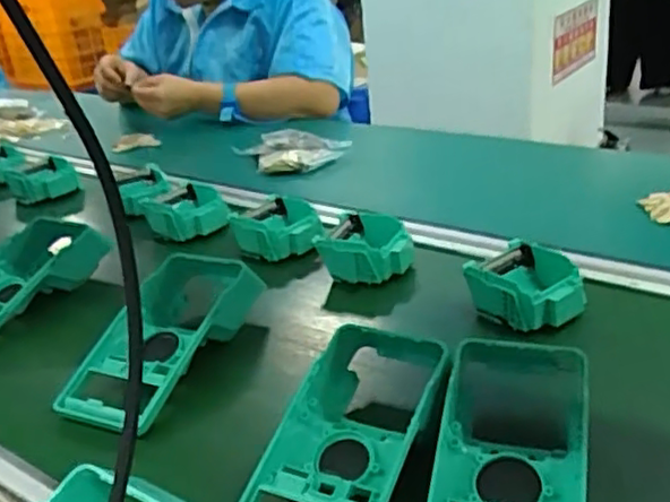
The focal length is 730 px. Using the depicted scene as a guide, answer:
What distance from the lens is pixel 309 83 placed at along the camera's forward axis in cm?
117.7

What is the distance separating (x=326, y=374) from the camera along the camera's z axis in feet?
1.605

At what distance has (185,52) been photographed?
1308 millimetres

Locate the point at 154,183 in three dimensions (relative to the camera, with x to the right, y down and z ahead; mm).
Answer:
(-228, -85, 914)

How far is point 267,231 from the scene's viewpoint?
2.388 ft

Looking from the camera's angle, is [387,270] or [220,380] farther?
[387,270]

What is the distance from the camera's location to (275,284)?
0.701m

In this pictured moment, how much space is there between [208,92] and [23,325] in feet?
1.961

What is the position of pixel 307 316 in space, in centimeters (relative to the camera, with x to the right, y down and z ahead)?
(-2.4, 5.6, 62.7)

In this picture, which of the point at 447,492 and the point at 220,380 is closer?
the point at 447,492

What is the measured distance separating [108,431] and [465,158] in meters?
0.616

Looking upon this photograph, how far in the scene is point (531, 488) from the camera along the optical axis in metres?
0.405

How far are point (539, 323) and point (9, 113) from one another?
1139 millimetres

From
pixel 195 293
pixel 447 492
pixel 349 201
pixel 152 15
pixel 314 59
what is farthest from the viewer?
pixel 152 15

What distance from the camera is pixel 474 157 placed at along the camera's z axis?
96.4 centimetres

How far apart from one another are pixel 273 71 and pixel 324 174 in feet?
1.174

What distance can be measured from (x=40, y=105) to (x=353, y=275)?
93.0 cm

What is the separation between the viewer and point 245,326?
0.621m

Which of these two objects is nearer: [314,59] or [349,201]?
[349,201]

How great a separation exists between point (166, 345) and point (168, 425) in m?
0.080

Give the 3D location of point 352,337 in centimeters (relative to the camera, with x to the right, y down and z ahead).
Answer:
(1.2, 6.0, 50.8)

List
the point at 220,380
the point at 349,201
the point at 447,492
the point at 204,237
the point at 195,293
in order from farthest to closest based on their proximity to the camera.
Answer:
the point at 349,201, the point at 204,237, the point at 195,293, the point at 220,380, the point at 447,492

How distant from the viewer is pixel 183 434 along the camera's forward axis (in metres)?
0.512
